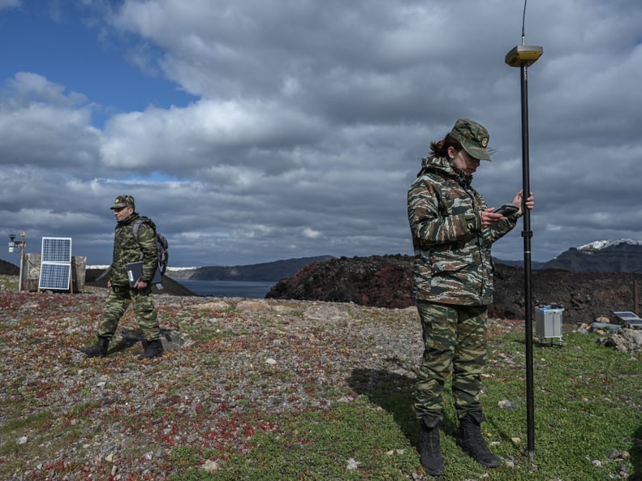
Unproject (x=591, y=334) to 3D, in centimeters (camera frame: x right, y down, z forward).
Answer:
(779, 272, 1354)

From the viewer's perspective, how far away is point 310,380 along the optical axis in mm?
8076

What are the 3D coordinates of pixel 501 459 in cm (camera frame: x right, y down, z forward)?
(199, 242, 519)

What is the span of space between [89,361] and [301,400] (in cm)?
488

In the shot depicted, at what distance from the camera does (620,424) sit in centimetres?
624

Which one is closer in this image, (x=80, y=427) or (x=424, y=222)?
(x=424, y=222)

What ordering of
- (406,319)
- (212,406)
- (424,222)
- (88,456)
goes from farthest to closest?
1. (406,319)
2. (212,406)
3. (88,456)
4. (424,222)

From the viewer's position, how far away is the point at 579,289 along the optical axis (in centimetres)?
2794

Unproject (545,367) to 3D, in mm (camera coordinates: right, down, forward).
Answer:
(4456, 2528, 9307)

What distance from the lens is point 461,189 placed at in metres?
4.96

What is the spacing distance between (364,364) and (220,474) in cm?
460

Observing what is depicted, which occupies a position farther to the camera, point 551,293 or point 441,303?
point 551,293

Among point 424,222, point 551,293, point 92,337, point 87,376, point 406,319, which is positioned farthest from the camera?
point 551,293

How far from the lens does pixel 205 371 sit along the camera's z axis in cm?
863

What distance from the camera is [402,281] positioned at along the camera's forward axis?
2611 cm

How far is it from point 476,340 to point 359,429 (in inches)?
77.6

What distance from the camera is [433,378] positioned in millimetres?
4874

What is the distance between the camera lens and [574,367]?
9.47m

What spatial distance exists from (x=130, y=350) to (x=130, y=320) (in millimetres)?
2505

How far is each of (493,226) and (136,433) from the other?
5127 millimetres

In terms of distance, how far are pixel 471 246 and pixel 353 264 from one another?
85.7ft

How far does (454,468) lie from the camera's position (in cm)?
493
